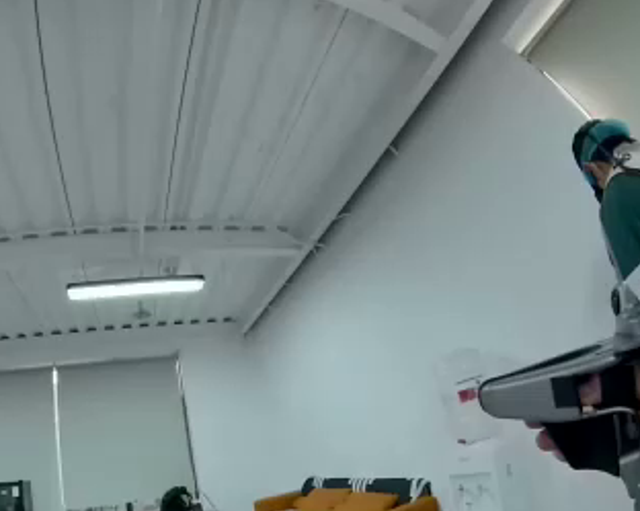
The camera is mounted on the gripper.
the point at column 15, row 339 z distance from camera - 250.2 centimeters
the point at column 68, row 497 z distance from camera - 195.2 centimeters
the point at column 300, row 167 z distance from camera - 240.9 centimeters
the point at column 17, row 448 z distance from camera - 191.5 centimeters
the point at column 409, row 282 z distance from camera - 214.9 centimeters
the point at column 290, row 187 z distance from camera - 253.9 centimeters
